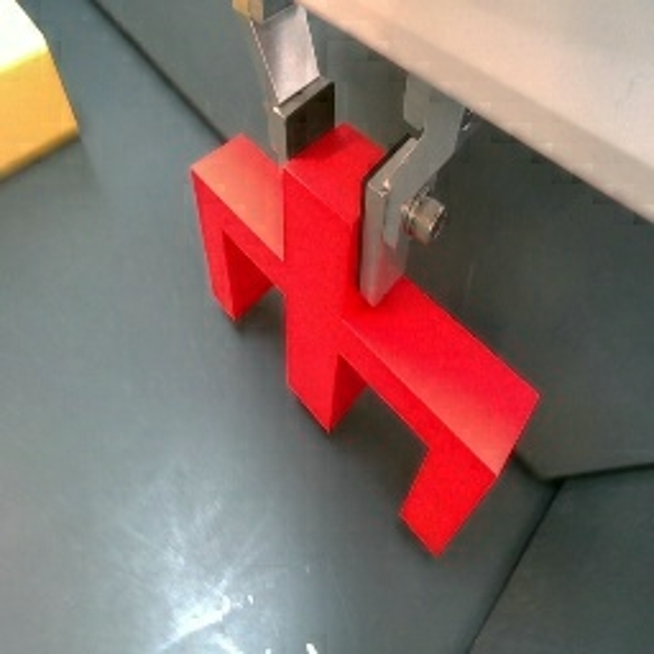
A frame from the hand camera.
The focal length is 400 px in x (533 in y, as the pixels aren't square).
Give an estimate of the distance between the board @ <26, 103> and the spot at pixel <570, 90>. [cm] Somewhere around 32.6 centimetres.
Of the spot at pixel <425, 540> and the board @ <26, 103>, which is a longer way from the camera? The board @ <26, 103>.
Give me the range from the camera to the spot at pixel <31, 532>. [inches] It's about 7.2 inches away.
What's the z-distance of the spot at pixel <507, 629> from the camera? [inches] It's 6.5 inches away.
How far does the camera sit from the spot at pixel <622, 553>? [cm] I'd say 16.4 centimetres.
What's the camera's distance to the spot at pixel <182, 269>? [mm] The camera is 252 millimetres from the spot at pixel <182, 269>.
